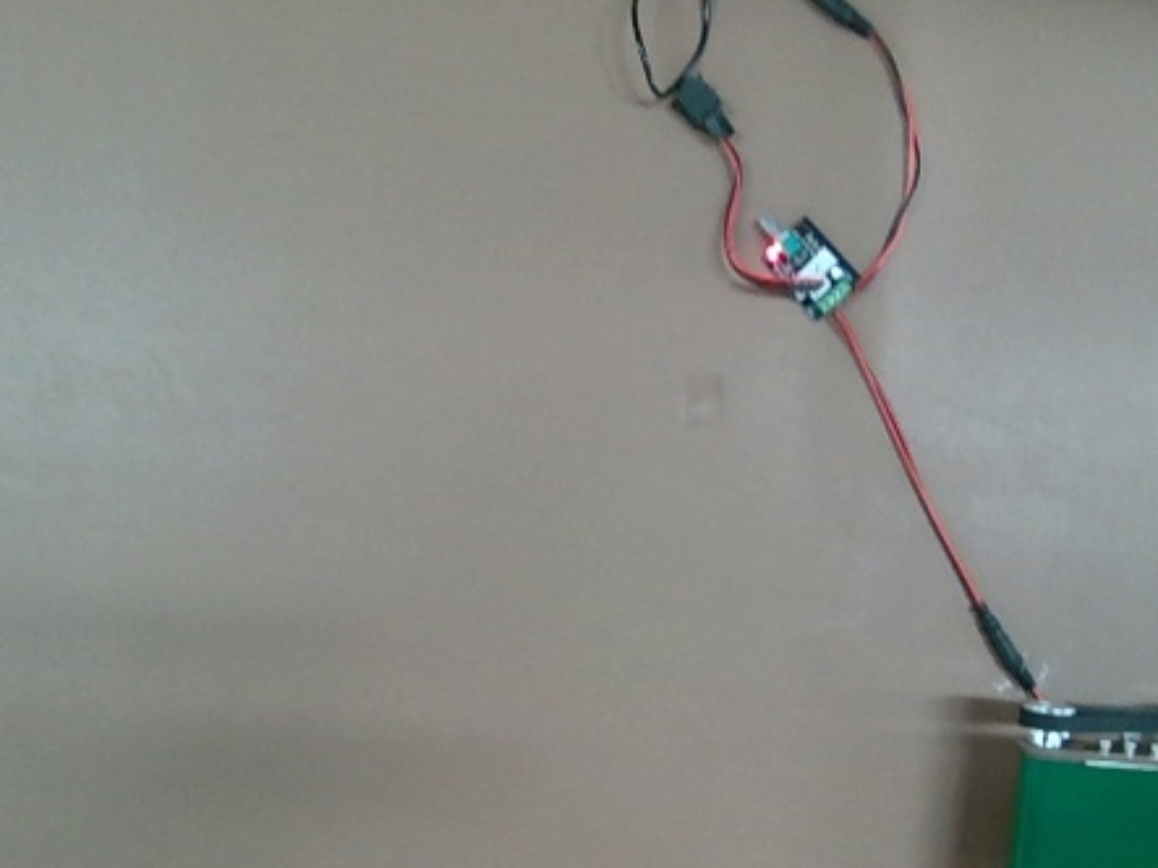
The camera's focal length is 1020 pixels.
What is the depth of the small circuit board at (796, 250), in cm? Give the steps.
True span ≈ 6.2 cm
Endpoints: (770, 220), (840, 301)
Span in the image = sqrt((840 - 770)^2 + (301 - 220)^2) = 107 px
Depth = focal length * true span / span in the image = 1020 * 6.2 / 107 = 59.1 cm
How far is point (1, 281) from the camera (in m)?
0.568
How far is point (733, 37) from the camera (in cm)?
57.0
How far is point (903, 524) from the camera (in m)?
0.594
